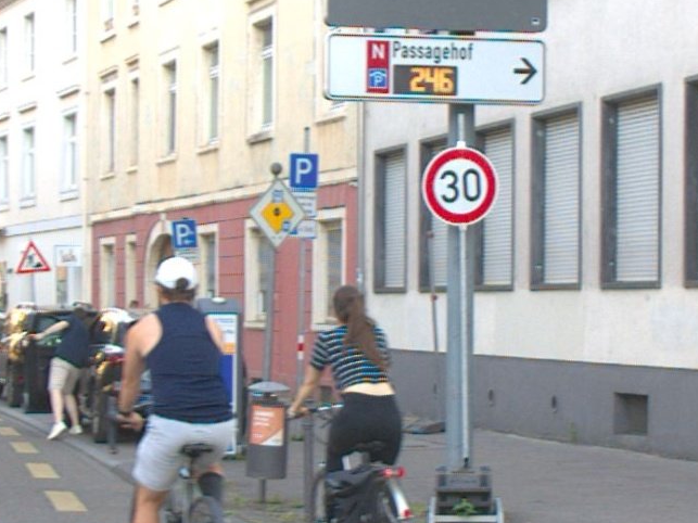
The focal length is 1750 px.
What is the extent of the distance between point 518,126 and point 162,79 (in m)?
17.2

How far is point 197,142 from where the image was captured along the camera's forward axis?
35536mm

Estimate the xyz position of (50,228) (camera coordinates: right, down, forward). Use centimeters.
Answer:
(-806, -84, 4714)

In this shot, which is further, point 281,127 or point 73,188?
point 73,188

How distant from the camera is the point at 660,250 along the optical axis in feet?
62.3

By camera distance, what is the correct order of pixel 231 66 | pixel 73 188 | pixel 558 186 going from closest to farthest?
1. pixel 558 186
2. pixel 231 66
3. pixel 73 188

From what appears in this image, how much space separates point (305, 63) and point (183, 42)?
705cm

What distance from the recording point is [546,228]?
2144 cm

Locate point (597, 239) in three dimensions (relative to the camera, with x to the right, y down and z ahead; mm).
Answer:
(2830, -244, 20023)

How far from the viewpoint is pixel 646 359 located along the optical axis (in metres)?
18.9

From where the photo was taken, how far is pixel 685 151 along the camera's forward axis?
1823 cm

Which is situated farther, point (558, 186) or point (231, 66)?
point (231, 66)

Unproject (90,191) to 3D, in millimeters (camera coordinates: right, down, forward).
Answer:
(-6475, -1676, 43771)

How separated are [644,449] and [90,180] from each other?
27.0 m

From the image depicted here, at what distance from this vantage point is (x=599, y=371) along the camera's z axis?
19.9 meters

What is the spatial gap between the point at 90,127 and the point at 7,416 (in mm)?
17647

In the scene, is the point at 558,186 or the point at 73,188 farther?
the point at 73,188

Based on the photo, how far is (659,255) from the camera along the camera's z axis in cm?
1900

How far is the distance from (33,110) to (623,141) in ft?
104

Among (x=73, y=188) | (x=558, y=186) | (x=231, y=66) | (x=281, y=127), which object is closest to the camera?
(x=558, y=186)

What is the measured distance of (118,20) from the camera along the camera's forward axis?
41.6m

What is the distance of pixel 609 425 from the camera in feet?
64.7

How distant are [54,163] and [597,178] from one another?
29.1 metres
